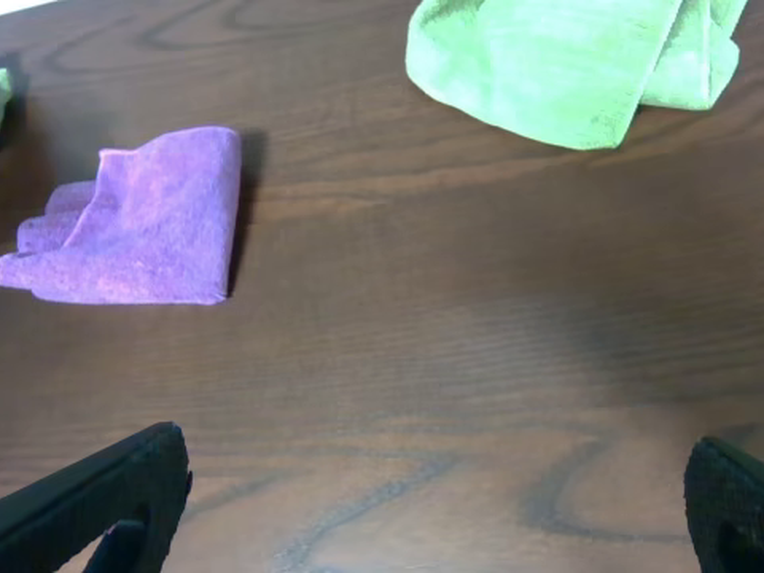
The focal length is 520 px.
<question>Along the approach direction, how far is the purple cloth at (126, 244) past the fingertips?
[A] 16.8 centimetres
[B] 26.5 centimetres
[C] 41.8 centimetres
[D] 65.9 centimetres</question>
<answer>B</answer>
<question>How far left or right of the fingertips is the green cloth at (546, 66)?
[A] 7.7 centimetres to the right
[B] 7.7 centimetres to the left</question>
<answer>A</answer>
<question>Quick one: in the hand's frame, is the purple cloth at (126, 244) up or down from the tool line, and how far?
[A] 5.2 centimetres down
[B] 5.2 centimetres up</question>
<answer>A</answer>
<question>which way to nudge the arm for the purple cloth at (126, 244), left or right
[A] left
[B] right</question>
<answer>A</answer>
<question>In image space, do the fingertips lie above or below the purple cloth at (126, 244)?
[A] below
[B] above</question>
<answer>A</answer>
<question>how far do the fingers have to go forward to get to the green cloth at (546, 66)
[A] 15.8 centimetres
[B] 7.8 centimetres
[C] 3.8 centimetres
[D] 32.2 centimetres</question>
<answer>D</answer>
